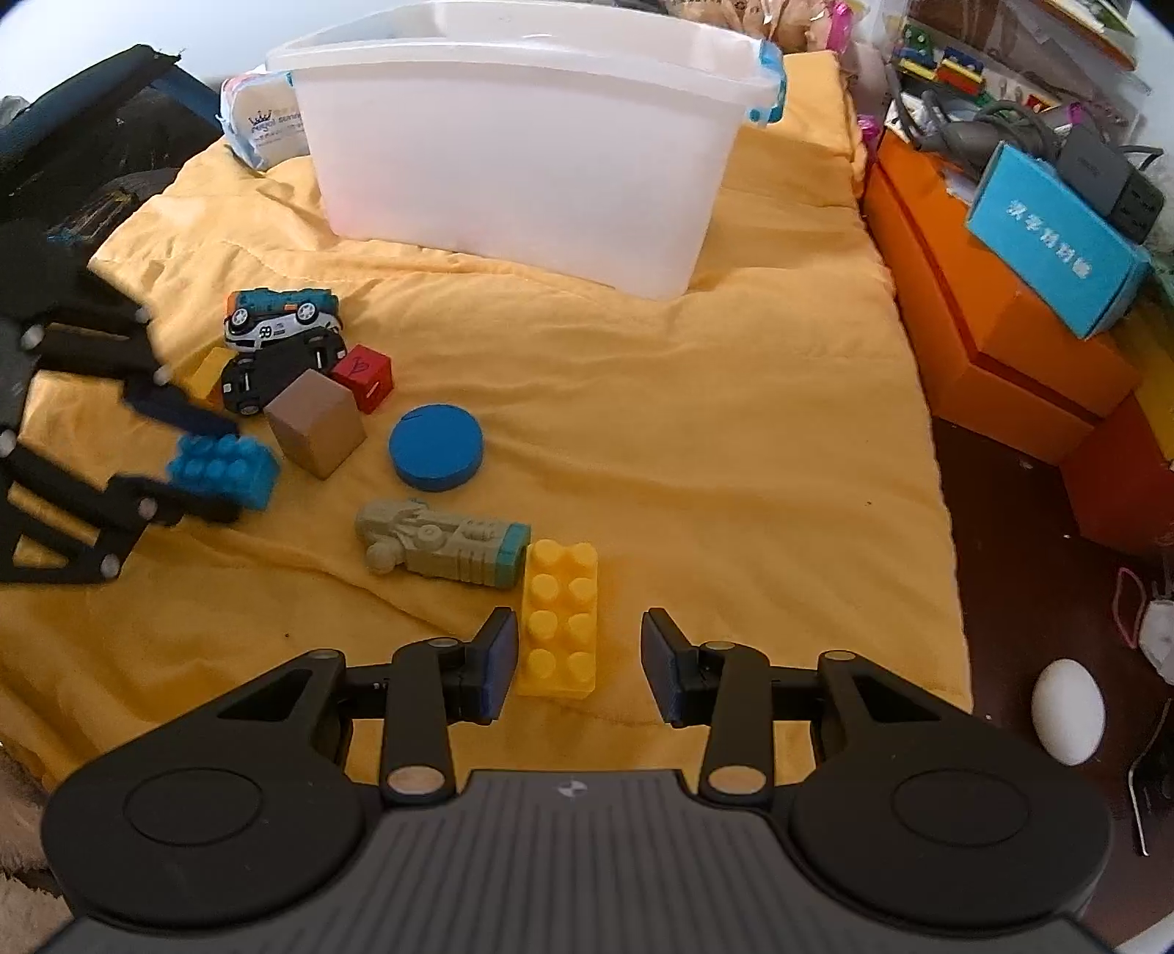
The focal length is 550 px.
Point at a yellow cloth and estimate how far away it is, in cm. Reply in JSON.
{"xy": [732, 454], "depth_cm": 22.2}
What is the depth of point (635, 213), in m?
0.236
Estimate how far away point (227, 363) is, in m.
0.215
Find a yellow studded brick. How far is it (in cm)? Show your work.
Location: (559, 615)
Endpoints: (554, 699), (567, 543)
Apparent span = √((567 − 554)² + (699 − 543)²) = 157 px
True span ≈ 5.1 cm
Distance from the camera = focal length × true span / apparent span = 550 × 5.1 / 157 = 17.9 cm
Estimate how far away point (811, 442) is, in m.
0.229
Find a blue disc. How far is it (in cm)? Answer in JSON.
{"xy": [438, 445], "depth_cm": 20.7}
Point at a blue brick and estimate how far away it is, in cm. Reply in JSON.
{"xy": [229, 463], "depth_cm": 17.7}
